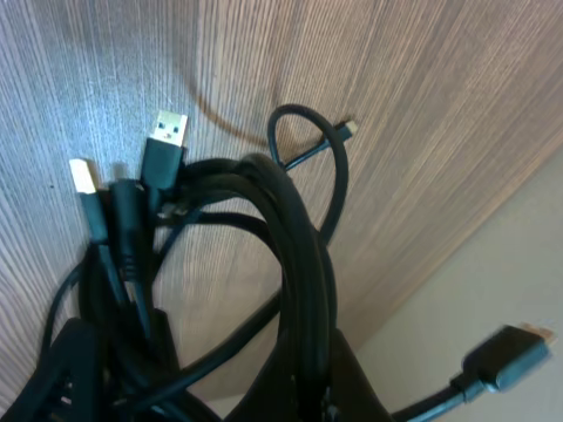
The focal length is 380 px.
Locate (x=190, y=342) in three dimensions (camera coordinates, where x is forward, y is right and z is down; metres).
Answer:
(0.587, -0.136, 0.199)

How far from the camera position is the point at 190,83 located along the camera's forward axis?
9.73 inches

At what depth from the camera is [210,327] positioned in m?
0.560

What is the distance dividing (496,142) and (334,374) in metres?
0.372

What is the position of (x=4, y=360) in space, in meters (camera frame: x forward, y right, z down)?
(0.493, -0.338, 0.183)

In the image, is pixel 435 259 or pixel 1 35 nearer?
pixel 1 35

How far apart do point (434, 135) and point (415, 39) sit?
10.7cm

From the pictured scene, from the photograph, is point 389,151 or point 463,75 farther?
point 389,151

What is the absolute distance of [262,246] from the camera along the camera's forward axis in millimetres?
419

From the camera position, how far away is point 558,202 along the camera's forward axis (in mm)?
398

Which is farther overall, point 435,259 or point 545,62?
point 435,259

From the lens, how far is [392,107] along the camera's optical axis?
0.976 ft

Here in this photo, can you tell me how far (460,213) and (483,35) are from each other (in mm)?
252

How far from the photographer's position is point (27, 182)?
0.283 m

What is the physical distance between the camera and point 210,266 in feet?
1.404

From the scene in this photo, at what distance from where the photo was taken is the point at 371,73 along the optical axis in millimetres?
268

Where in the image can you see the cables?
(290, 235)

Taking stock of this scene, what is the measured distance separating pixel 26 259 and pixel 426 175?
14.97 inches
